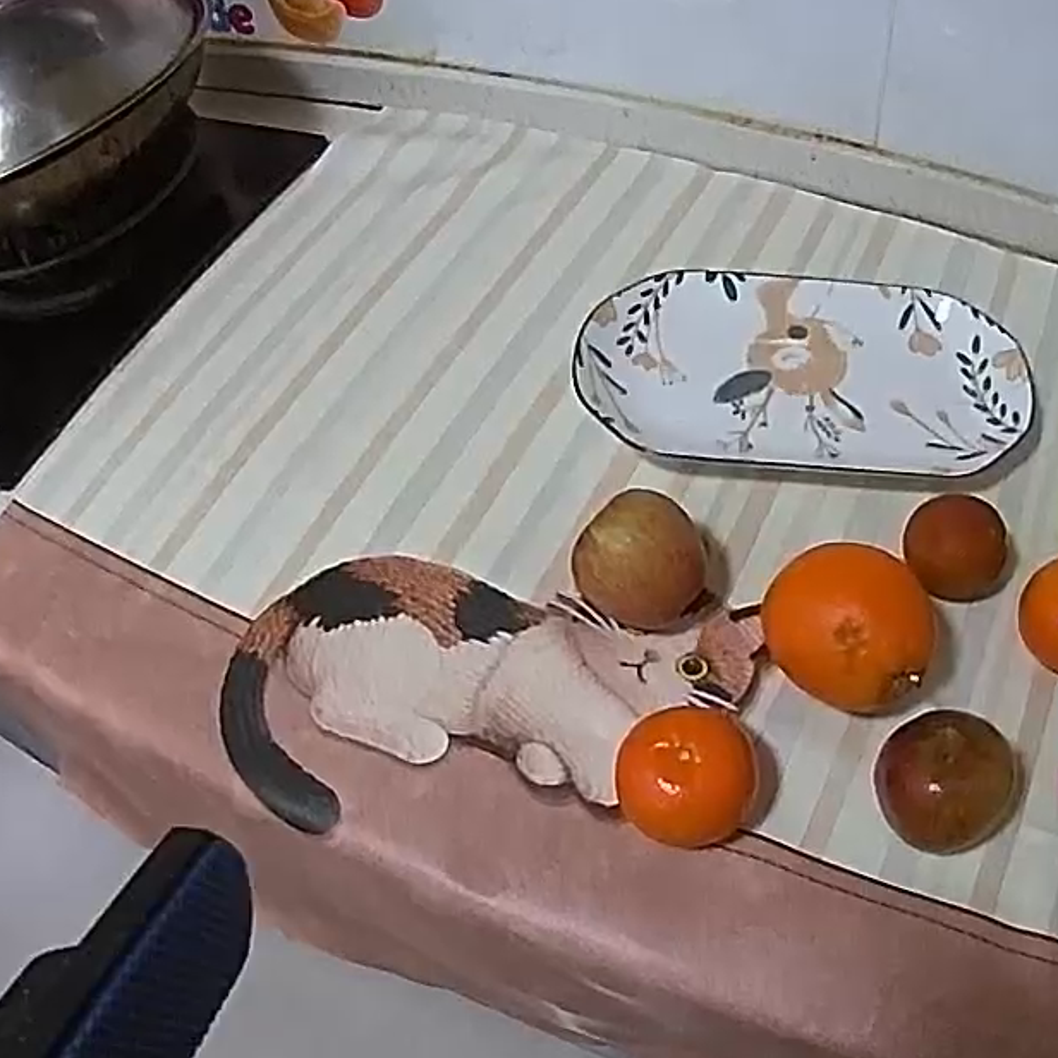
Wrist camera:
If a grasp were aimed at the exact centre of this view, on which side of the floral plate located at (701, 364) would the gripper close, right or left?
left
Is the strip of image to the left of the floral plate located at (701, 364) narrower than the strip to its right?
no
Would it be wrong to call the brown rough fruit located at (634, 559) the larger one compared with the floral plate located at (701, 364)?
yes
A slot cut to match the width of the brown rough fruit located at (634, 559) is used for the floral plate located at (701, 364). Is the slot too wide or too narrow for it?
too narrow
